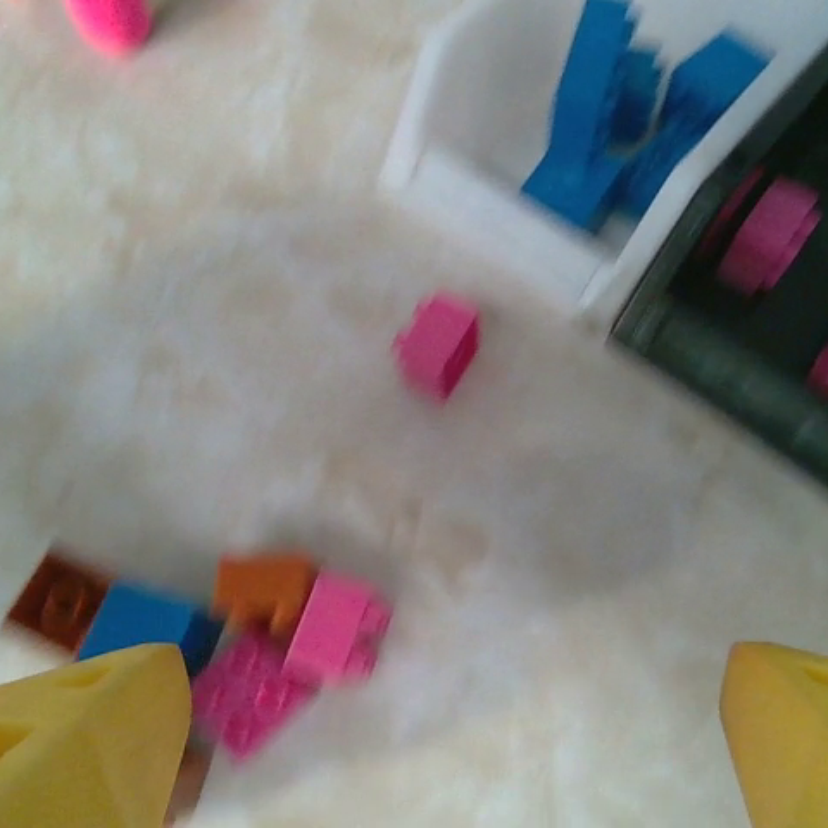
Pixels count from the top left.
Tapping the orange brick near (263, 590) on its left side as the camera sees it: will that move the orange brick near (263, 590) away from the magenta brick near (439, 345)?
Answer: no
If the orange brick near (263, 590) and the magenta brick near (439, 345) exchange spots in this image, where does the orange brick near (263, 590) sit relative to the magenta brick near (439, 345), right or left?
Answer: right
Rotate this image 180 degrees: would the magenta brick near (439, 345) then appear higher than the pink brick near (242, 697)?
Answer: no
